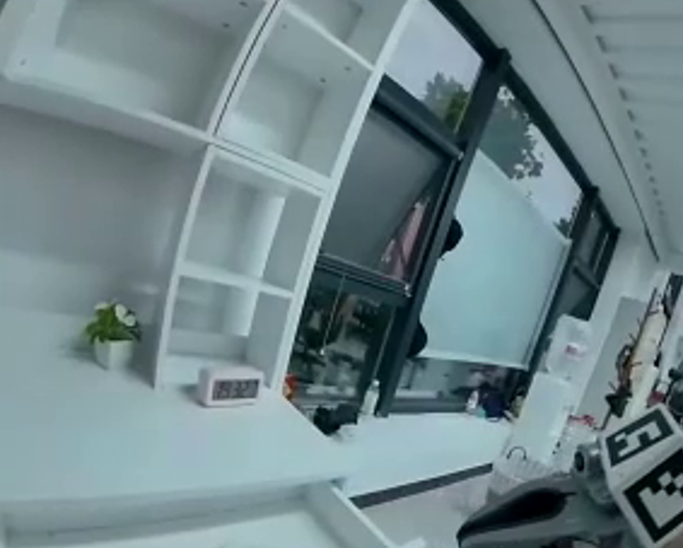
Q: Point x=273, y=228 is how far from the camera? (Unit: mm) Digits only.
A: 1214
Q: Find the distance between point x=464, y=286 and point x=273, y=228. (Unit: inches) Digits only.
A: 57.5
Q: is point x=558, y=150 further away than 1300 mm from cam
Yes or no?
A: Yes.
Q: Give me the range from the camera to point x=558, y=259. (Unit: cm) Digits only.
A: 293.6
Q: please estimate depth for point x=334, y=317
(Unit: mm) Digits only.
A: 1841
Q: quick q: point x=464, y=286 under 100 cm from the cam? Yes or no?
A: No.
